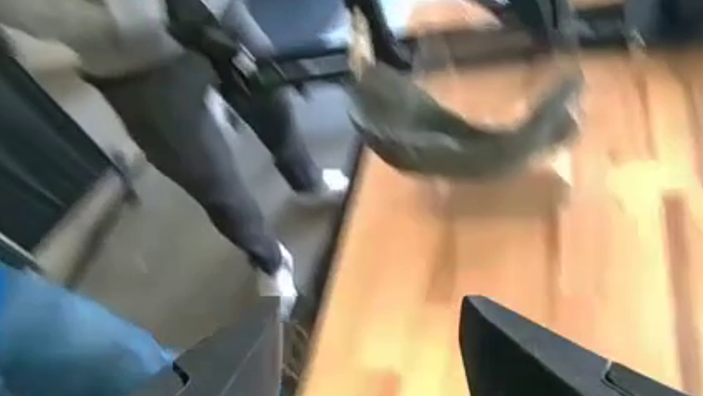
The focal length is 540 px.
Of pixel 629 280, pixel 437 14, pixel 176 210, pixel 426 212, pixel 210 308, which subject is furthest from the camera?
pixel 176 210

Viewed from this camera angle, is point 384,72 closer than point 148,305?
Yes

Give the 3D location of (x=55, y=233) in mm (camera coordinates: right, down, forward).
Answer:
(-1317, 159, 2324)

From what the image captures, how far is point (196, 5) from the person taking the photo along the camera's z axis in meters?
0.81

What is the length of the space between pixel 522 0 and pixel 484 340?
0.30m

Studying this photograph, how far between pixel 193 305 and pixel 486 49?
58.14 inches

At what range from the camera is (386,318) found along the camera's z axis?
1.783 ft

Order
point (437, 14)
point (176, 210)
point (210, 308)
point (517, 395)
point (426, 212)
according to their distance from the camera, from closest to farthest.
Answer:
point (517, 395)
point (426, 212)
point (437, 14)
point (210, 308)
point (176, 210)

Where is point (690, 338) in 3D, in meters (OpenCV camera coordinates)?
(0.275, 0.114, 0.439)

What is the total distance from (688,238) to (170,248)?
191.1 centimetres

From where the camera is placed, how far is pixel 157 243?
2147 millimetres

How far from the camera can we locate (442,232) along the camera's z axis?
589 millimetres

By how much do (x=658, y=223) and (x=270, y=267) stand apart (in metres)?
1.30

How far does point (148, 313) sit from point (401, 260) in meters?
1.59

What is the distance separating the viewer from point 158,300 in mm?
1939

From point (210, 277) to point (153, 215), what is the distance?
529mm

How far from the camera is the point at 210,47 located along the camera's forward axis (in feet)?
2.79

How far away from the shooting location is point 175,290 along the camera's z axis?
194.1 cm

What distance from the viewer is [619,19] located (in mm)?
685

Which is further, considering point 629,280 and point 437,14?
point 437,14

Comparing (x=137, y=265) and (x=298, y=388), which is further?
(x=137, y=265)

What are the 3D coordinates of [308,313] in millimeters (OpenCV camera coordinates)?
(-47, 125, 575)

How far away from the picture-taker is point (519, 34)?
0.70m
